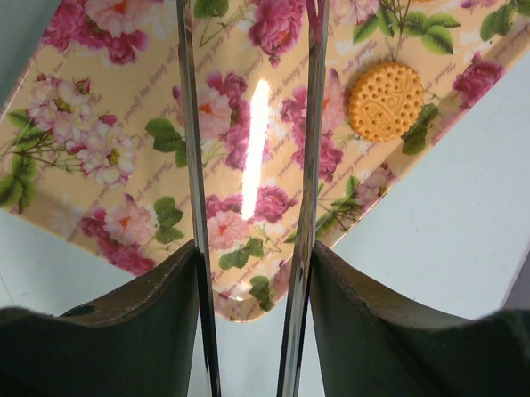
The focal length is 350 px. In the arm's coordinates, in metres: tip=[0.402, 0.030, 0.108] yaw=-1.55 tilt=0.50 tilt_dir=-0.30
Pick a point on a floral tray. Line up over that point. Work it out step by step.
Floral tray: at (81, 158)
Going straight down, the gripper lands at: (233, 179)
Gap right in the image ≈ -0.091 m
Gap up in the image ≈ 0.020 m
Image right, in the arm's axes = (cos(yaw), sin(yaw)) = (cos(-1.55), sin(-1.55)) = (0.021, -1.000)
Image up, in the arm's axes = (-sin(yaw), cos(yaw)) = (1.000, 0.021)
Move = gap right * image right + gap up * image up = -0.091 * (0.021, -1.000) + 0.020 * (1.000, 0.021) = (0.018, 0.091) m
Goal = tip + move = (0.402, 0.030) + (0.018, 0.091) = (0.420, 0.121) m
Length of the move = sqrt(0.018^2 + 0.091^2) = 0.093 m
Lined up before the move (within 0.02 m)? 0.093 >= 0.02, so no
